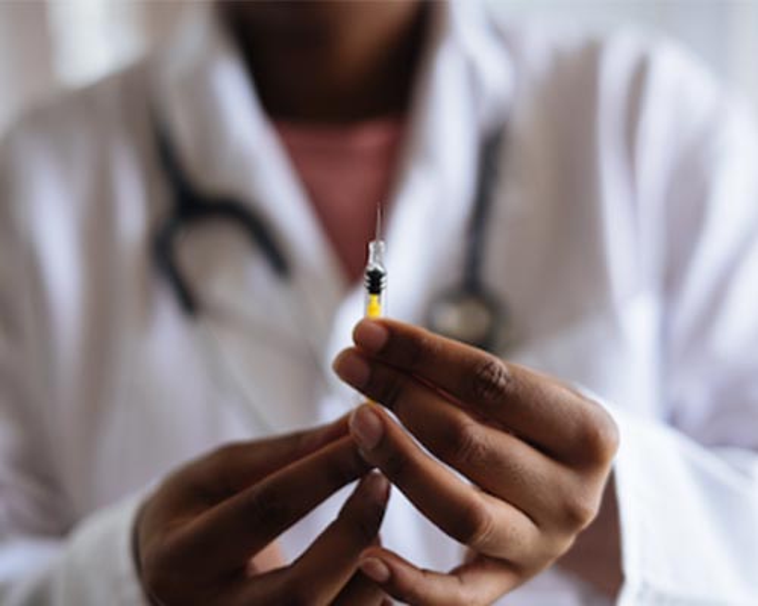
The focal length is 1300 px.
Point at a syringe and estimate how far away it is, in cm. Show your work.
Location: (375, 273)
Edge pixels: (373, 317), (378, 206)
Size in pixels = √((378 - 373)² + (317 - 206)²) = 111 px
Physical size ≈ 4.2 cm
Distance from the camera = focal length × physical size / size in pixels = 1300 × 4.2 / 111 = 49.2 cm
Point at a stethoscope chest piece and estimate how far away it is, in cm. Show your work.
Location: (472, 318)
Edge pixels: (431, 305), (511, 331)
Size in pixels = √((511 - 431)² + (331 - 305)²) = 84 px
Physical size ≈ 4.5 cm
Distance from the camera = focal length × physical size / size in pixels = 1300 × 4.5 / 84 = 69.6 cm
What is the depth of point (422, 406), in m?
0.478
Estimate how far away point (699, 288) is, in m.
0.692
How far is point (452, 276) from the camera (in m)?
0.717
